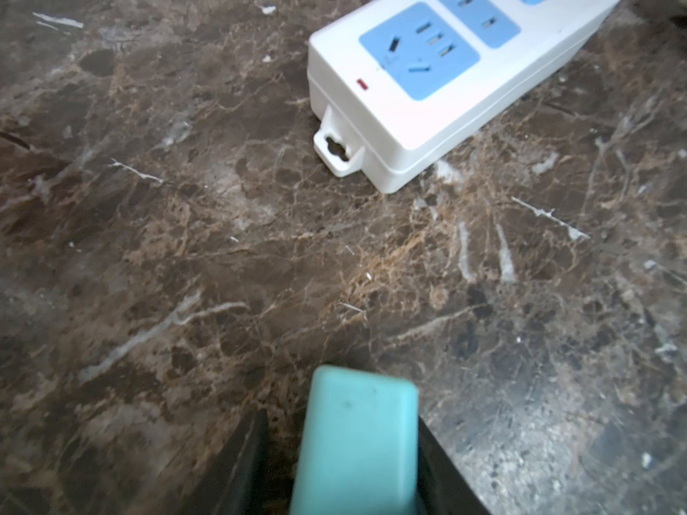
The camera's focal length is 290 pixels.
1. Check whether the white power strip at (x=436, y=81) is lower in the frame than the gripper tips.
No
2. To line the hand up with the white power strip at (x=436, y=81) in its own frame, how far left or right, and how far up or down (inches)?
Right 1.5 in and up 3.7 in
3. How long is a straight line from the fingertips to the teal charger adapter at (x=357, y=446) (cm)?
Approximately 3.0 cm
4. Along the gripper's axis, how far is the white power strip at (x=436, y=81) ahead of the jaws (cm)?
Approximately 5.7 cm
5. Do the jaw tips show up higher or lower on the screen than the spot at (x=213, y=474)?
Higher
